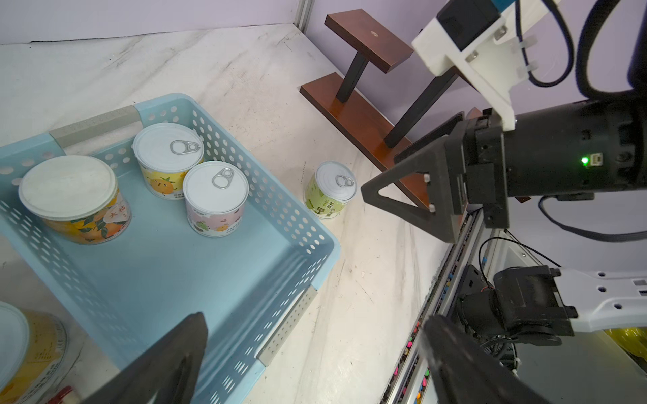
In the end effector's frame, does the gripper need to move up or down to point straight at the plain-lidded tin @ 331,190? down
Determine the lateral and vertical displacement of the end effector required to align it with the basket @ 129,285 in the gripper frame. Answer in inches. 8.3 in to the left, 4.2 in down
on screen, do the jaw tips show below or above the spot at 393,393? above
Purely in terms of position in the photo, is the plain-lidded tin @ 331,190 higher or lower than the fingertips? higher
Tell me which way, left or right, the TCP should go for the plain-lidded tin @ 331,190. right
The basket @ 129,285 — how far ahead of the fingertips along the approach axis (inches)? 4.9 in
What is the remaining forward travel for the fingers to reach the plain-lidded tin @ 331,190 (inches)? 10.3 in
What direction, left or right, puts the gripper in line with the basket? left
